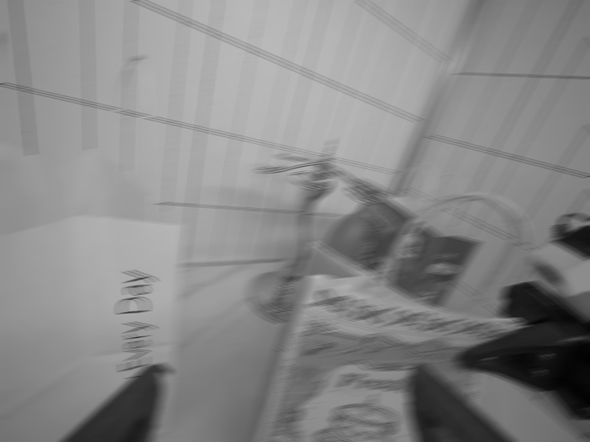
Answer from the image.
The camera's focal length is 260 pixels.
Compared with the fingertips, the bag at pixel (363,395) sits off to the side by eight centimetres to the right.
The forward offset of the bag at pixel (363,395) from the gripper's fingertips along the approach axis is seven centimetres.
